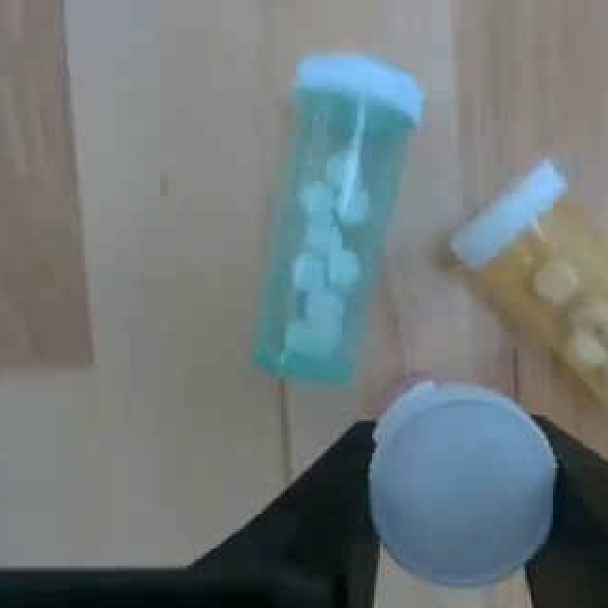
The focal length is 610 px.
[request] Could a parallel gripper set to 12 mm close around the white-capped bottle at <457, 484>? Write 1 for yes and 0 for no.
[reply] 0
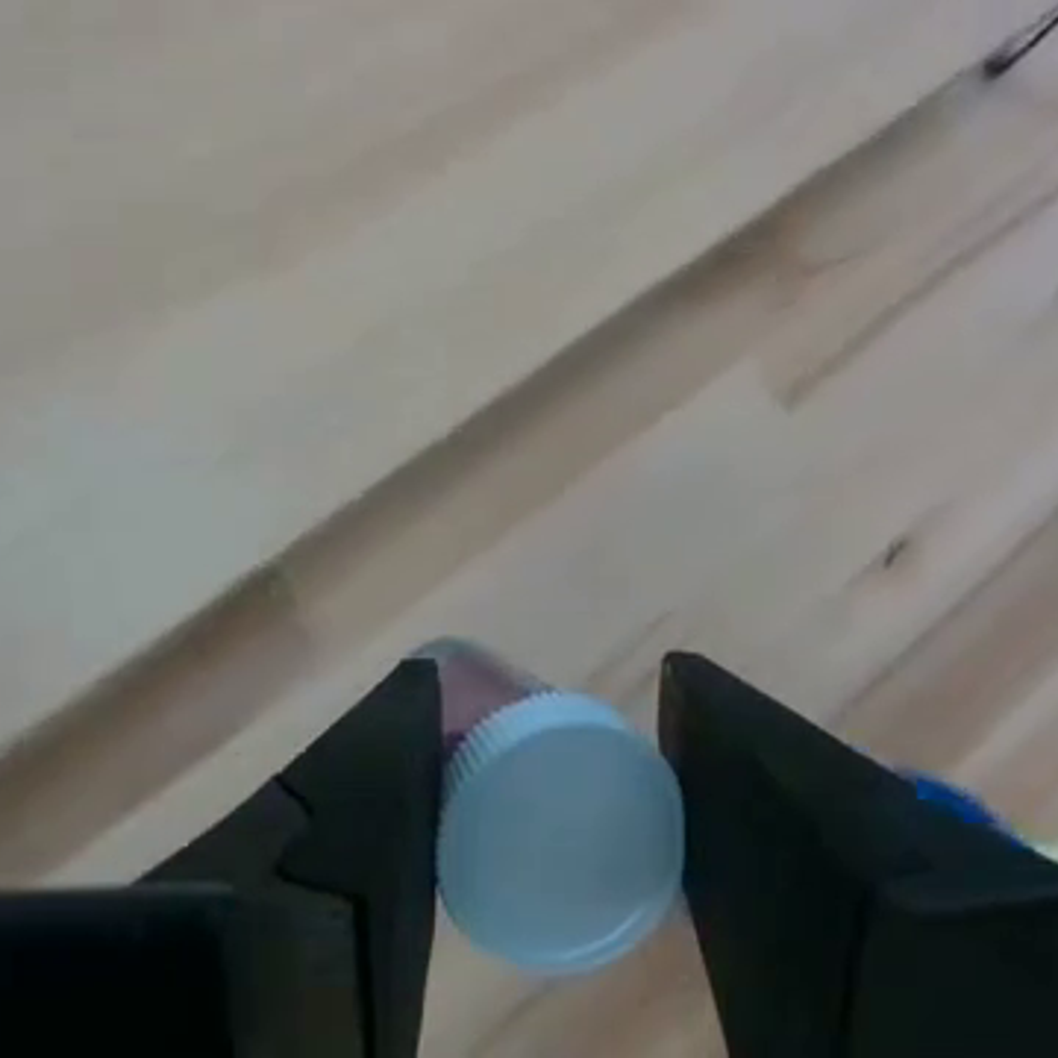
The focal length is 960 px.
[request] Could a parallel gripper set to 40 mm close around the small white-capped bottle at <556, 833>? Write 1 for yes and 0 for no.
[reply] 1
